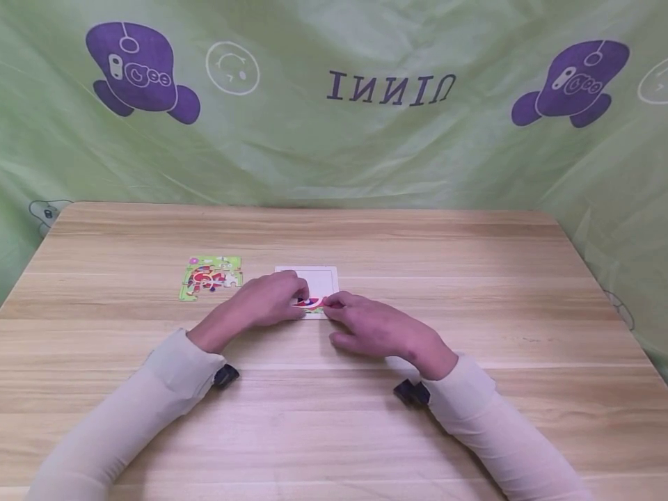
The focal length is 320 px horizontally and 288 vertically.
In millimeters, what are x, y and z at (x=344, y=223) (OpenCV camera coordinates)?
(21, -60, 660)

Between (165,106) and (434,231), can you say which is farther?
(434,231)

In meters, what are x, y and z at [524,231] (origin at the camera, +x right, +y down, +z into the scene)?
(0.386, -0.042, 0.692)

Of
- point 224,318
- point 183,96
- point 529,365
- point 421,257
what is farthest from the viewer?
point 421,257

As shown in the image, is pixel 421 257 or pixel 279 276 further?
pixel 421 257

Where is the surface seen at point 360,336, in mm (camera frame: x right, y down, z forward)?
(33, 120, 412)

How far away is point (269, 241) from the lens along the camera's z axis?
611 millimetres

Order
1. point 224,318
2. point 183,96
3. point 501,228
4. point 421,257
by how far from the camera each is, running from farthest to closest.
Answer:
point 501,228 > point 421,257 > point 183,96 > point 224,318

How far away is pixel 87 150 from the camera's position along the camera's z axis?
1.708 feet

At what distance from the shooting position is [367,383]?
46.5 centimetres

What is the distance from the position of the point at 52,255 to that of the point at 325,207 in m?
0.513

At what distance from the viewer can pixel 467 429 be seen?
379mm

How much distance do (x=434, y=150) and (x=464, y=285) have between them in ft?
0.879

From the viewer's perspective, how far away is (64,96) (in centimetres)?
43.7

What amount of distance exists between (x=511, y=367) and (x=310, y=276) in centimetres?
34.2

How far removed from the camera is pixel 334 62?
41.9cm

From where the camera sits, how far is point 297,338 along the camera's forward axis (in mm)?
492

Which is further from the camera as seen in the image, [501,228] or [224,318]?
[501,228]

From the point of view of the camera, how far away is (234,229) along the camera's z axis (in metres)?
0.620

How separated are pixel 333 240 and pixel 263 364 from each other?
281 mm

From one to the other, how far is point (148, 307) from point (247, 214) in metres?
0.266

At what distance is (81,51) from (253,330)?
461mm

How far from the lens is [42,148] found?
519 millimetres
